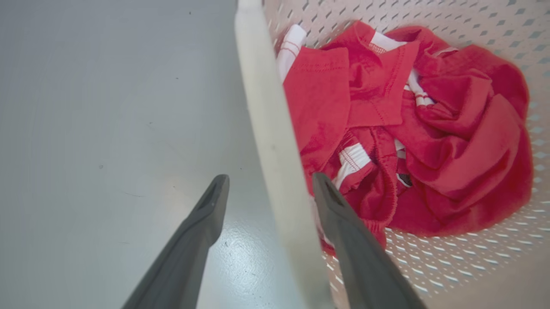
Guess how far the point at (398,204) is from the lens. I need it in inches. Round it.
Roughly 9 in.
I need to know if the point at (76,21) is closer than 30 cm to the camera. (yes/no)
yes
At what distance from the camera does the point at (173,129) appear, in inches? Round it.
It's 8 in away.
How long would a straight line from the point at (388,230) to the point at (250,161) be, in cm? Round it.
Approximately 16 cm.
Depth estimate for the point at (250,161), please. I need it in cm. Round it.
Roughly 22 cm.
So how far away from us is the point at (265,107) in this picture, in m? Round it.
About 0.06 m from the camera.
